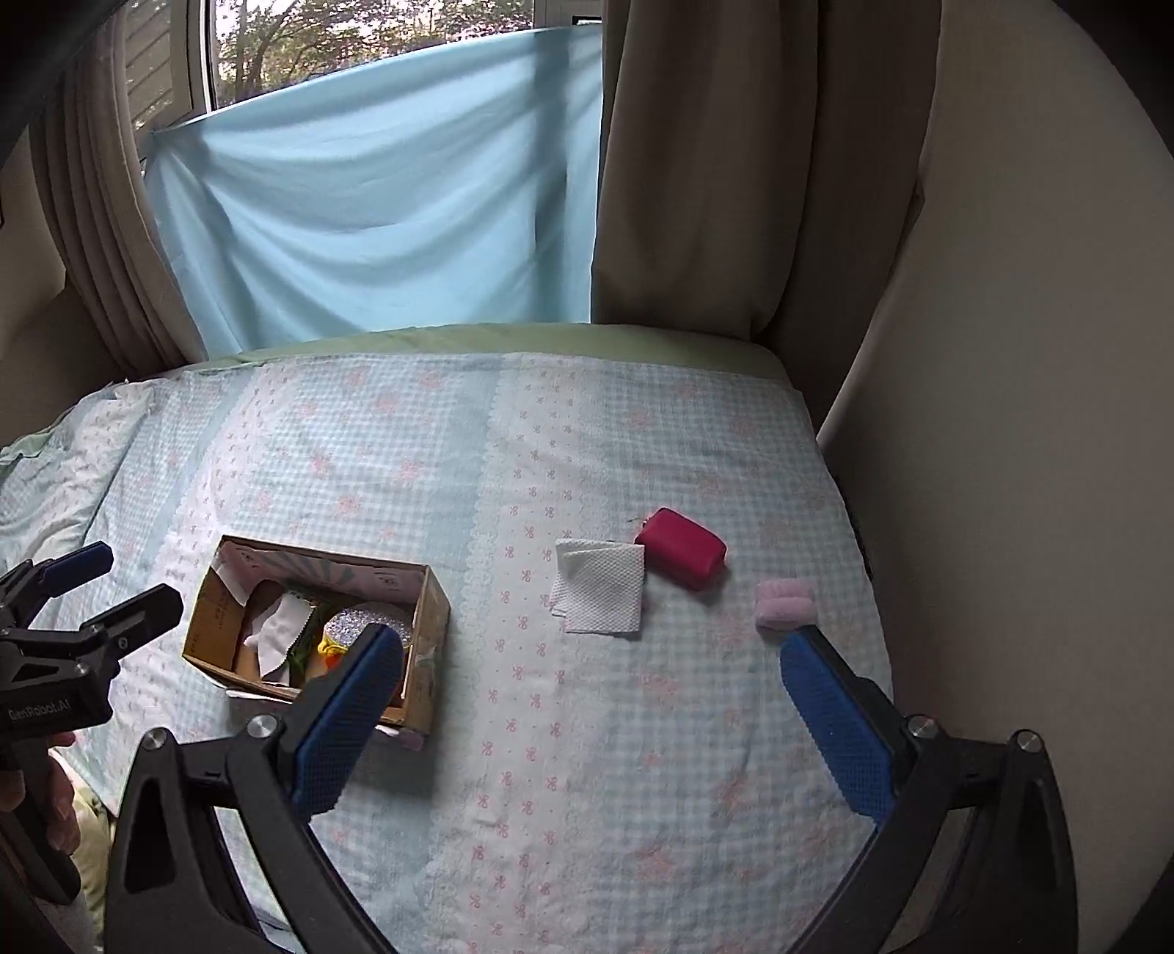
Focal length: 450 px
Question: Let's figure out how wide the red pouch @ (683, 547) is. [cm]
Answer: about 7.8 cm

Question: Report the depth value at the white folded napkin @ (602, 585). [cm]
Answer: about 51.0 cm

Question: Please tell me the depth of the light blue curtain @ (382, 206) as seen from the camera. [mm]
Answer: about 794 mm

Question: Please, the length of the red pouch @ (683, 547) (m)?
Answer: about 0.110 m

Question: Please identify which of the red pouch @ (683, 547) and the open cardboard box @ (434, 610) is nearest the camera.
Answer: the open cardboard box

